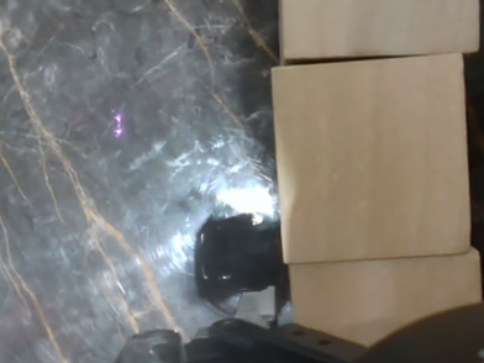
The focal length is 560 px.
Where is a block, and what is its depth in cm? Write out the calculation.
Location: (367, 112)
Edge pixels: (366, 60), (379, 258)
Span in pixels = √((379 − 366)² + (258 − 60)²) = 198 px
Physical span ≈ 6.0 cm
Distance from the camera = focal length × physical span ÷ span in pixels = 560 × 6.0 ÷ 198 = 17.0 cm
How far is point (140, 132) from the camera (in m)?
0.224
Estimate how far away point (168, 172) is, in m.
0.226
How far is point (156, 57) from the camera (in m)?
0.222
